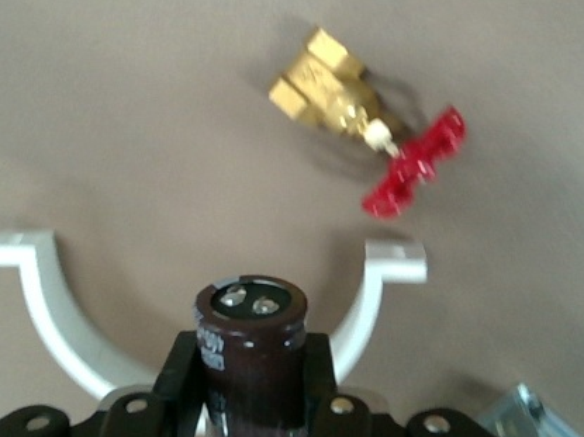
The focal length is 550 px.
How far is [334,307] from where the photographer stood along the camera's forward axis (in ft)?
0.87

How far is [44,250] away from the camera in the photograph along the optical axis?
254 mm

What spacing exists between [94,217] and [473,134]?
0.18 meters

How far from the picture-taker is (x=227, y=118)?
23.9 centimetres

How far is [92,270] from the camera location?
0.27 m

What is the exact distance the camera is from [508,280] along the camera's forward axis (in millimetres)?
255

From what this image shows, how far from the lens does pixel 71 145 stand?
24.8 centimetres

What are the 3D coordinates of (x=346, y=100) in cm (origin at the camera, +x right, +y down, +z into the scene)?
(2.1, -4.6, 20.9)

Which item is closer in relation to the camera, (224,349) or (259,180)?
(224,349)

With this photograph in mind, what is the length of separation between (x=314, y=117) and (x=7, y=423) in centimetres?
14.8

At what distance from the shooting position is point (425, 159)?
0.641ft

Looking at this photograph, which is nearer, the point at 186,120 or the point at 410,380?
the point at 186,120

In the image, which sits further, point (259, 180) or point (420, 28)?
point (259, 180)

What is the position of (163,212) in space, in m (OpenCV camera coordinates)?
(-0.060, -0.003, 0.255)

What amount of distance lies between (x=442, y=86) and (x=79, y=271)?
192mm

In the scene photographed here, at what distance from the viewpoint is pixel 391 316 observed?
0.871 ft

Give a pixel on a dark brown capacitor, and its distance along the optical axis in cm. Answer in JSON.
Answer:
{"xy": [252, 319], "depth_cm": 13.7}

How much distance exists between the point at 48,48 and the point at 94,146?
4.8 centimetres
